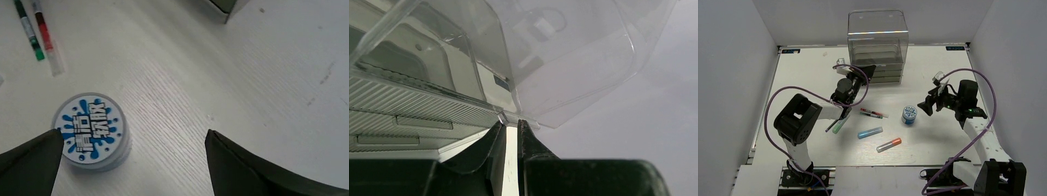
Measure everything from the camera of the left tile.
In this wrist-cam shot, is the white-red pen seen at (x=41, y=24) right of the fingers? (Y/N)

N

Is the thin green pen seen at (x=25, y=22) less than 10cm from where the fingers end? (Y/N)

N

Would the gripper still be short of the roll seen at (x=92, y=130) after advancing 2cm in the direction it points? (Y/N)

Y

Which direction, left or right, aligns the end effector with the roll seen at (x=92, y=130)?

From what I can see, left.

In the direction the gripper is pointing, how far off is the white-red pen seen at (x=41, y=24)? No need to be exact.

Something like 20cm.

